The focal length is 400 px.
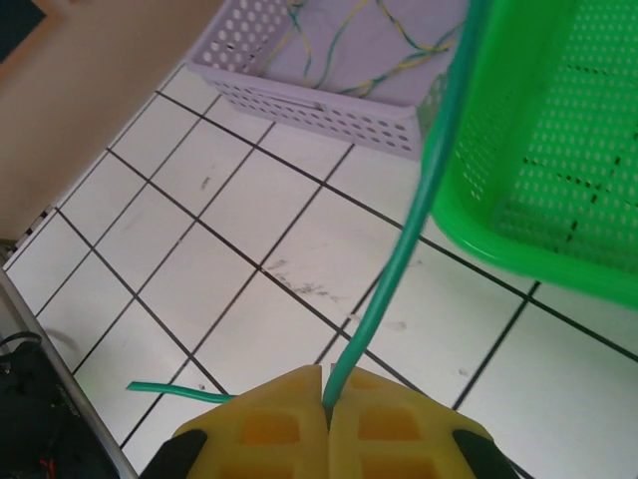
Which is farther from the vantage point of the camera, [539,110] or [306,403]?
[539,110]

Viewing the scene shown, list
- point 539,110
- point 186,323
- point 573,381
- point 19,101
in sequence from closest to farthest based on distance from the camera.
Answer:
point 573,381
point 539,110
point 186,323
point 19,101

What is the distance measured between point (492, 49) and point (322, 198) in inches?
7.09

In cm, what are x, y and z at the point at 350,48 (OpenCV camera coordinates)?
(3.5, -21.4, 42.9)

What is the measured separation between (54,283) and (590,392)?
1.711ft

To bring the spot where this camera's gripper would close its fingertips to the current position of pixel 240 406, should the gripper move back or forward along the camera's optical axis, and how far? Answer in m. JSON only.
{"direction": "back", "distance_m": 0.021}

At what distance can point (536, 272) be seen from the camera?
196 millimetres

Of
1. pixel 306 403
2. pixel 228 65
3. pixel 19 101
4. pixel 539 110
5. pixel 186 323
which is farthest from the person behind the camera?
pixel 19 101

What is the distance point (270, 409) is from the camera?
71 millimetres

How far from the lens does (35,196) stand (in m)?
0.550

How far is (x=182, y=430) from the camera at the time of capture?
65 mm

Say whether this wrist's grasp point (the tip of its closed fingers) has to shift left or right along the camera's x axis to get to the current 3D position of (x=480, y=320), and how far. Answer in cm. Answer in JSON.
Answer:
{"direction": "right", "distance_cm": 11.6}

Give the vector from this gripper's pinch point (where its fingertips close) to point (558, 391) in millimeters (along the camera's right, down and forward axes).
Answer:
(154, 62, 160)

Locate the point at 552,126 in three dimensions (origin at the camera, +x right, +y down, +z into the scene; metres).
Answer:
(0.190, -0.095, 0.317)

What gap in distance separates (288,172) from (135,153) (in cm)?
22.4

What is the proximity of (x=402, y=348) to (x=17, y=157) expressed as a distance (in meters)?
0.544

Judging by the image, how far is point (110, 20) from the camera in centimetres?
51.5

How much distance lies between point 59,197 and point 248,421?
615 millimetres

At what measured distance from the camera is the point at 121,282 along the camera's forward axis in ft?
1.363

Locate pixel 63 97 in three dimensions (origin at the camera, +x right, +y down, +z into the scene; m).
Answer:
(-0.339, -0.194, 0.517)

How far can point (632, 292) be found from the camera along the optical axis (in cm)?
17.7

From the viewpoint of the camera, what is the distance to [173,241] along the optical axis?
1.355 ft

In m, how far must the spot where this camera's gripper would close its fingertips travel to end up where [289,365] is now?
0.237

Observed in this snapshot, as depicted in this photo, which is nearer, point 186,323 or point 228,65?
point 186,323

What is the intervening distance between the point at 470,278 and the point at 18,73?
0.563 meters

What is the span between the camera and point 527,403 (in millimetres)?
256

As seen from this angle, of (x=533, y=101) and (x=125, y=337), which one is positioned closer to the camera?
(x=533, y=101)
